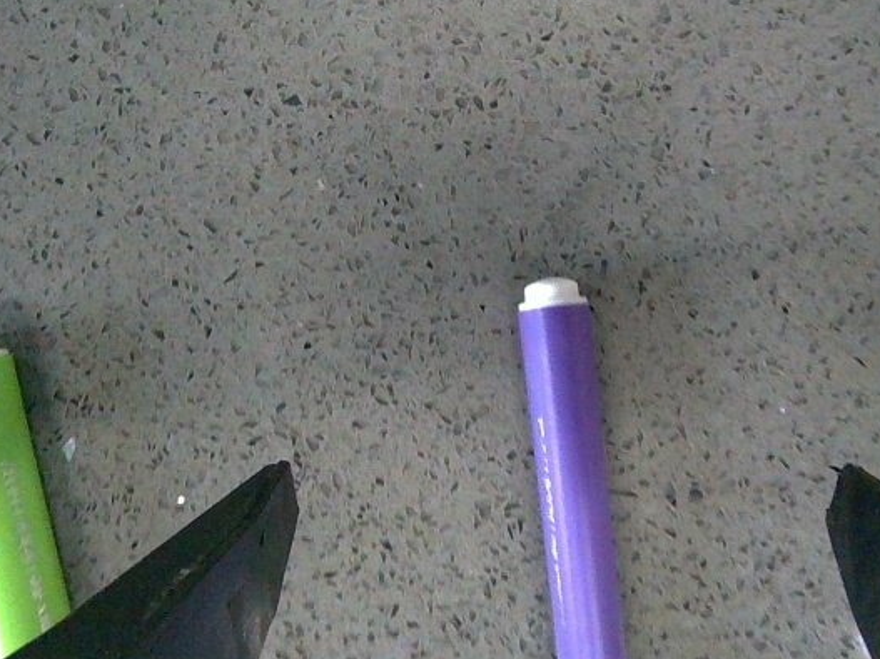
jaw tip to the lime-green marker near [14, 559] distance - 5 in
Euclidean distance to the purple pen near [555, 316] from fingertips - 2 in
